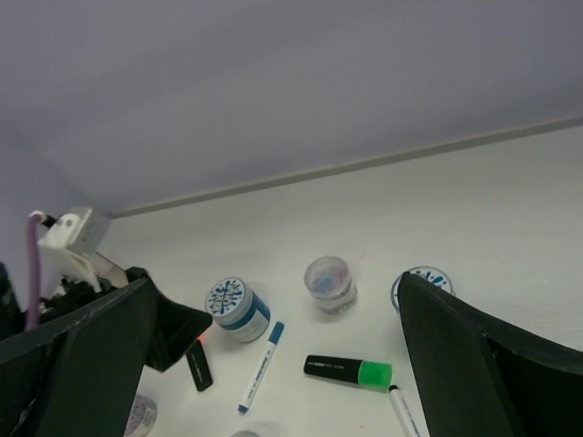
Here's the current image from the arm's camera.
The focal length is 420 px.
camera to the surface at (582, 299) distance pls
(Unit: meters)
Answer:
Depth: 0.423 m.
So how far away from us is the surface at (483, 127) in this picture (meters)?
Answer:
It's roughly 0.652 m from the lens.
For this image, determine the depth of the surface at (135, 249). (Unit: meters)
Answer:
Its depth is about 0.856 m.
